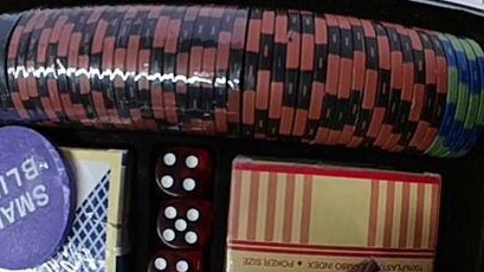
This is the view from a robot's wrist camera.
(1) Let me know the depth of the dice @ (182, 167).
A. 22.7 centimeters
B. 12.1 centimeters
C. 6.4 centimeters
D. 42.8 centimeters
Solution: B
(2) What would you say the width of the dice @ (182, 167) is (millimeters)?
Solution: 17 millimeters.
